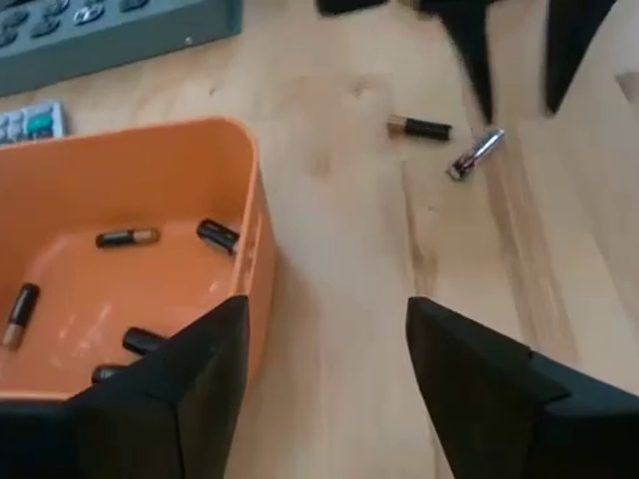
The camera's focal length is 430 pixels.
> From the camera's view, does the copper-topped dark cylindrical battery at x=402, y=125 add to the count of things on the gripper's left side? Return JSON.
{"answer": "no"}
> To push the orange tray at x=44, y=193 off the nearer of the photo's left and right edges, which side of it do I poke, right or left? Return JSON.
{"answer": "right"}
> Which half of the picture would contain the part of the orange tray at x=44, y=193, right or left, after a flip that keeps the left and right edges where they are? Return JSON.
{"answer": "left"}
> From the camera's view, which side of the gripper is the copper-topped dark cylindrical battery at x=402, y=125 not on, right or left? Return JSON.
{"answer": "left"}
